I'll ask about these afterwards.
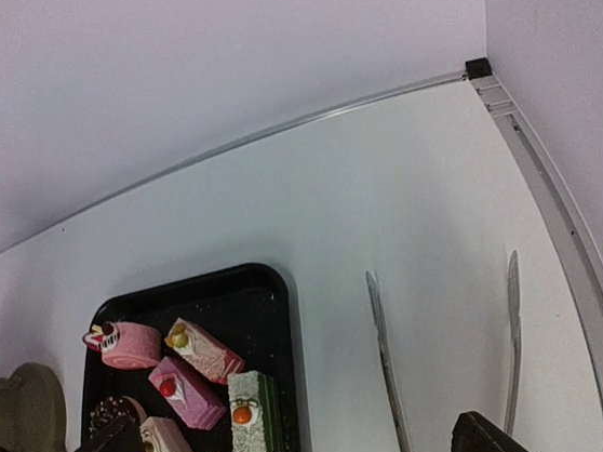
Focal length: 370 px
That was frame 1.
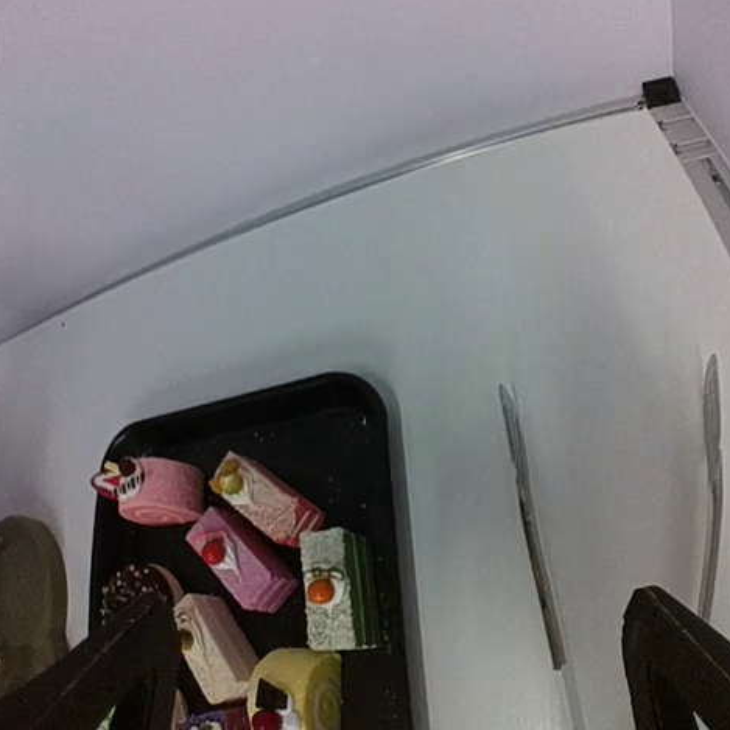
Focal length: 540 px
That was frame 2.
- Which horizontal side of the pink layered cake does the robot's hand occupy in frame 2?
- right
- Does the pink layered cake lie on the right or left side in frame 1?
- left
